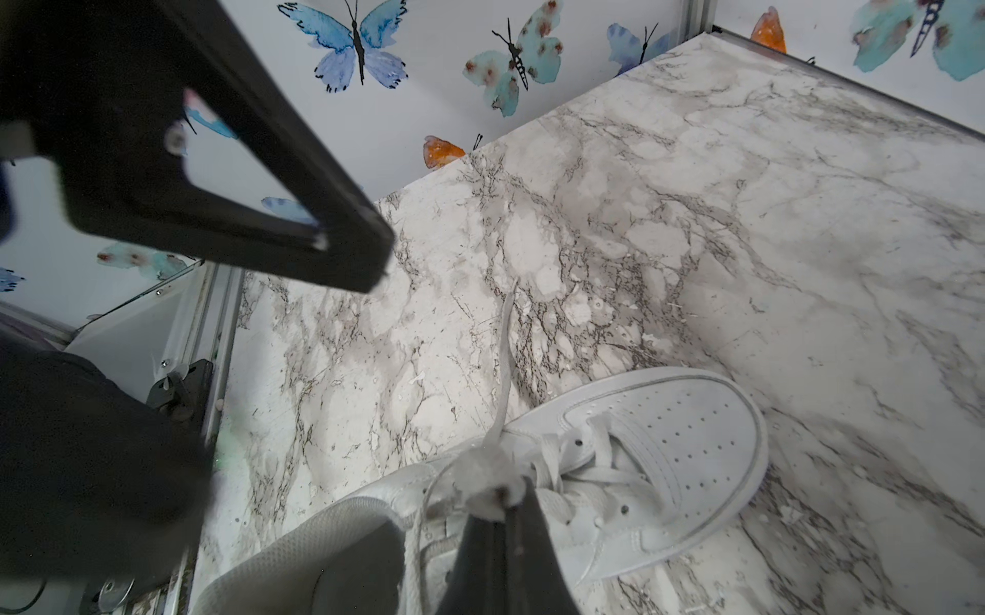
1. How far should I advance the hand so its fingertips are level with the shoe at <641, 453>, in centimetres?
5.7 cm
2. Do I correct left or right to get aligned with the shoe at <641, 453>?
right
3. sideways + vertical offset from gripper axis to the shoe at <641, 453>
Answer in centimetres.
right by 7.0 cm; down by 4.6 cm
